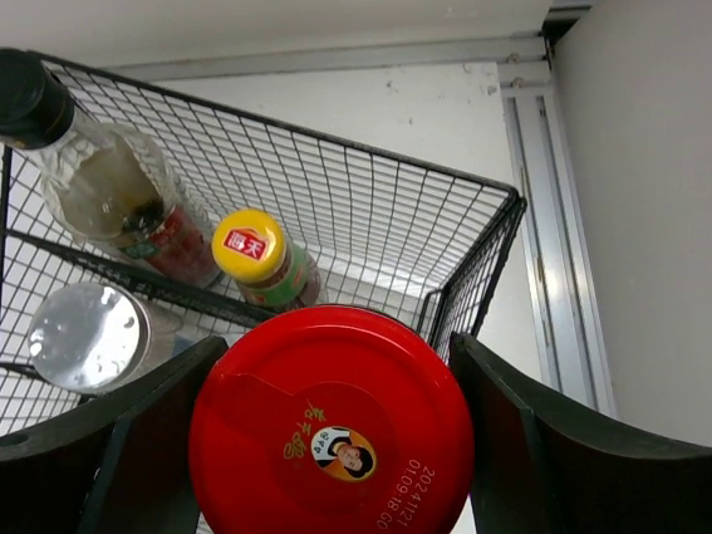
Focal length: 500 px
The z-distance from the camera to the point at [227, 0] is 45.3 centimetres.
Relative to the camera, the point at [330, 326] sits at a depth of 10.9 centimetres.
Of the two, the point at [123, 267] and the point at [585, 475], the farther is the point at [123, 267].
As for the point at [234, 18] and the point at [219, 277], the farther away is the point at [234, 18].
The camera is separated from the point at [122, 491] by 8.2 centimetres.
